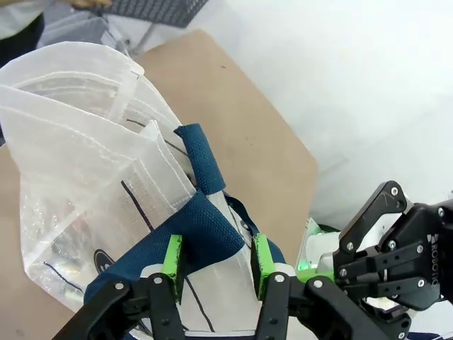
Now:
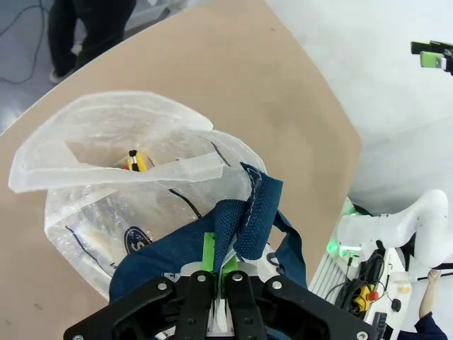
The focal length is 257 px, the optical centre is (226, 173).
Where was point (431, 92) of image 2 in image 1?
[381, 107]
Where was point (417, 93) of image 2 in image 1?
[367, 110]
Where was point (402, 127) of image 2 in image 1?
[357, 145]
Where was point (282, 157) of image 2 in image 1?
[240, 182]
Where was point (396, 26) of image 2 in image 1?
[340, 50]
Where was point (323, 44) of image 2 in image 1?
[273, 78]
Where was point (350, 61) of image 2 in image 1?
[300, 90]
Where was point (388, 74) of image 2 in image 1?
[338, 97]
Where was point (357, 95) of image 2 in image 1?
[310, 122]
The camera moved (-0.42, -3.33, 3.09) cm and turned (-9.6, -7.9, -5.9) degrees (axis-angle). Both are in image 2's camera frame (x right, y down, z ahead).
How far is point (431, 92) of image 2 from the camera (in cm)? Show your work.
Same point in image 1: (381, 107)
Lens distortion: too large to triangulate
Depth by eye: about 86.1 cm
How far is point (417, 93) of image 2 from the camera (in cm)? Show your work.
Same point in image 1: (367, 110)
Lens distortion: too large to triangulate
Depth by eye: about 91.7 cm
